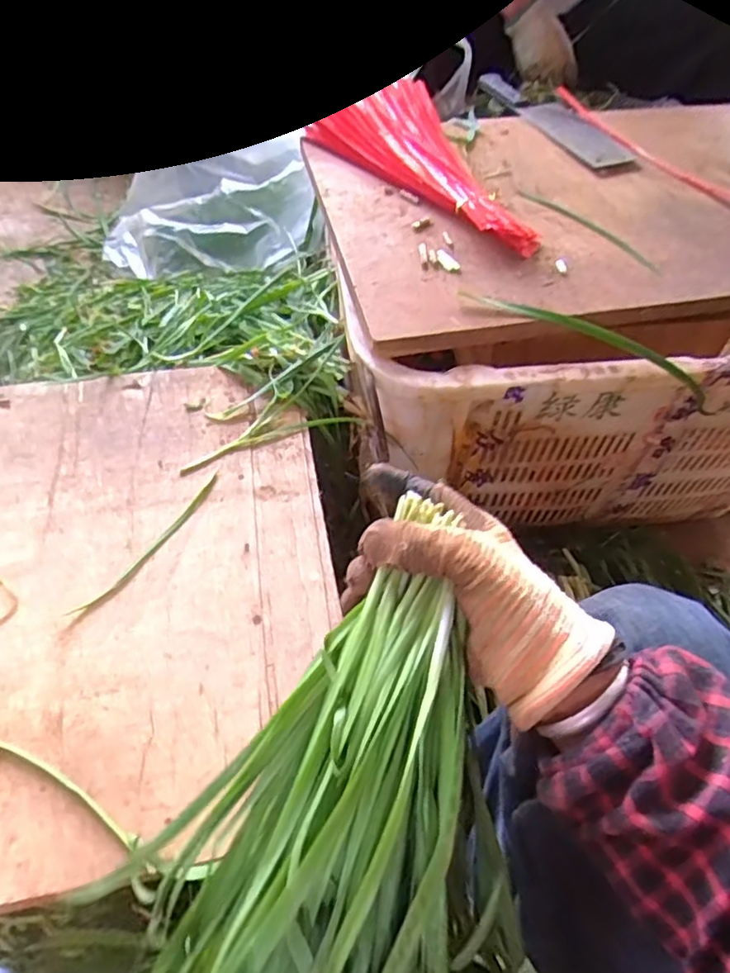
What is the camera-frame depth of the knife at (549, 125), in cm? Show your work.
Edges: (487, 74), (621, 168)
Physical size across the view ≈ 20.7 cm
Size in pixels = √((621 - 487)² + (168 - 74)²) = 164 px
Focal length ≈ 630 px
Distance from the camera = focal length · physical size / size in pixels = 630 · 20.7 / 164 = 79.5 cm
